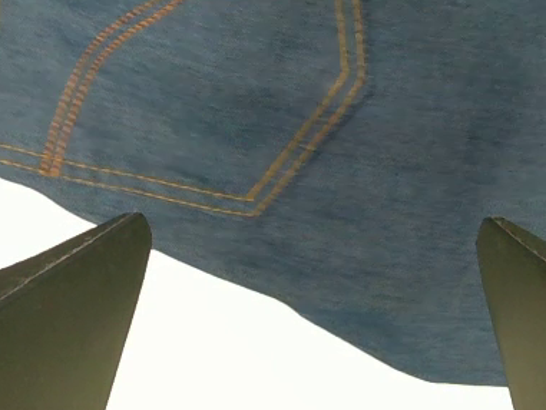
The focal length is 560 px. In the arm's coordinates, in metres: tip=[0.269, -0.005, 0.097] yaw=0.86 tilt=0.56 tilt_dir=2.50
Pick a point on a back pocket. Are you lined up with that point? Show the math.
Back pocket: pixel (212, 25)
Where the gripper would land: (330, 138)
Gap right in the picture ≈ -0.046 m
Gap up in the picture ≈ 0.045 m
Picture right, in the arm's axes = (cos(yaw), sin(yaw)) = (cos(0.86), sin(0.86)) = (0.652, 0.758)
Picture up, in the arm's axes = (-sin(yaw), cos(yaw)) = (-0.758, 0.652)
Move = gap right × picture right + gap up × picture up = -0.046 × (0.652, 0.758) + 0.045 × (-0.758, 0.652) = (-0.064, -0.006) m
New position = tip + move = (0.269, -0.005) + (-0.064, -0.006) = (0.205, -0.011) m
Length of the move = √((-0.064)² + (-0.006)²) = 0.064 m
Lined up (within 0.02 m)? 0.064 ≥ 0.02, so no
